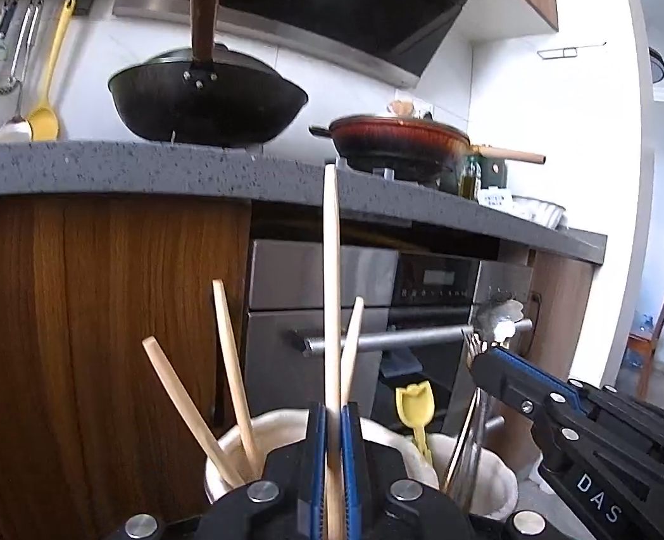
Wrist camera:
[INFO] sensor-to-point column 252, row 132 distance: 619 mm
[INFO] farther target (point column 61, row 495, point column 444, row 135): point column 444, row 135
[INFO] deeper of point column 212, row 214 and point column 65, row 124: point column 65, row 124
